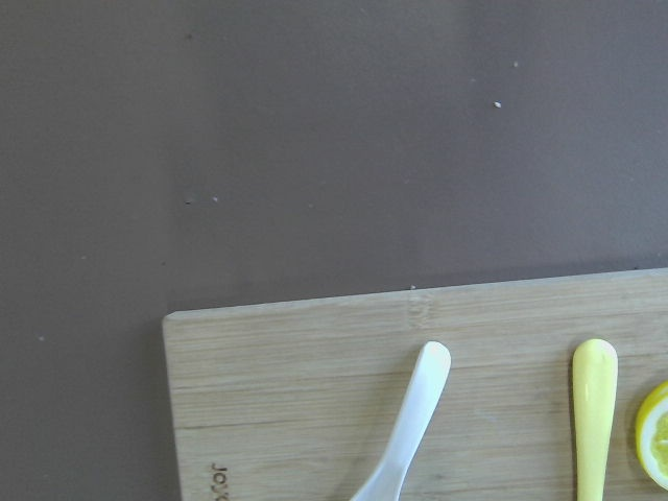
distance from camera to the surface at (545, 255)	26.6 centimetres
camera-to-surface at (319, 278) distance	27.7 centimetres
the surface at (37, 415) depth value	29.6 centimetres
true distance the surface at (545, 255) to the surface at (354, 390)	12.9 centimetres
the surface at (353, 187) depth	27.3 centimetres
